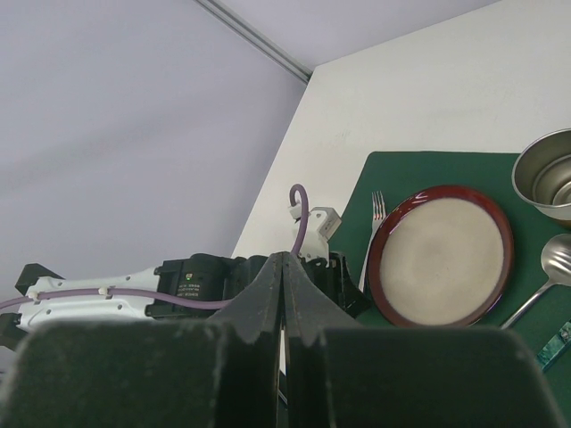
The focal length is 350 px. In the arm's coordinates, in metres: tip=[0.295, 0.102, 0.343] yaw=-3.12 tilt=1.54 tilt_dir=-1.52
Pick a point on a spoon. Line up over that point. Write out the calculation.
Spoon: at (556, 254)
Spot straight below the gripper: (561, 375)
Gap right in the picture: about 0.045 m
Gap up in the picture: about 0.098 m
Picture right, in the arm's axes = (cos(yaw), sin(yaw)) = (cos(-3.12), sin(-3.12)) = (-1.000, -0.022)
Picture up, in the arm's axes = (-sin(yaw), cos(yaw)) = (0.022, -1.000)
Move = gap right * picture right + gap up * picture up = 0.045 * (-1.000, -0.022) + 0.098 * (0.022, -1.000) = (-0.043, -0.099) m
Goal = tip + move = (0.295, 0.102) + (-0.043, -0.099) = (0.252, 0.003) m
Length of the move = sqrt((-0.043)^2 + (-0.099)^2) = 0.108 m
Lined up before the move (within 0.02 m)? 0.108 >= 0.02, so no
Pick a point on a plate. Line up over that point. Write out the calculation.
Plate: at (441, 260)
Spot straight below the gripper: (561, 375)
Gap right in the picture: about -0.071 m
Gap up in the picture: about 0.149 m
Picture right, in the arm's axes = (cos(yaw), sin(yaw)) = (cos(-3.12), sin(-3.12)) = (-1.000, -0.022)
Picture up, in the arm's axes = (-sin(yaw), cos(yaw)) = (0.022, -1.000)
Move = gap right * picture right + gap up * picture up = -0.071 * (-1.000, -0.022) + 0.149 * (0.022, -1.000) = (0.074, -0.147) m
Goal = tip + move = (0.295, 0.102) + (0.074, -0.147) = (0.369, -0.045) m
Length of the move = sqrt(0.074^2 + (-0.147)^2) = 0.165 m
Lined up before the move (within 0.02 m)? 0.165 >= 0.02, so no
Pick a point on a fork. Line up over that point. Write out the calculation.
Fork: at (379, 213)
Spot straight below the gripper: (561, 375)
Gap right in the picture: about -0.147 m
Gap up in the picture: about 0.273 m
Picture right, in the arm's axes = (cos(yaw), sin(yaw)) = (cos(-3.12), sin(-3.12)) = (-1.000, -0.022)
Picture up, in the arm's axes = (-sin(yaw), cos(yaw)) = (0.022, -1.000)
Move = gap right * picture right + gap up * picture up = -0.147 * (-1.000, -0.022) + 0.273 * (0.022, -1.000) = (0.153, -0.270) m
Goal = tip + move = (0.295, 0.102) + (0.153, -0.270) = (0.448, -0.168) m
Length of the move = sqrt(0.153^2 + (-0.270)^2) = 0.310 m
Lined up before the move (within 0.02 m)? 0.310 >= 0.02, so no
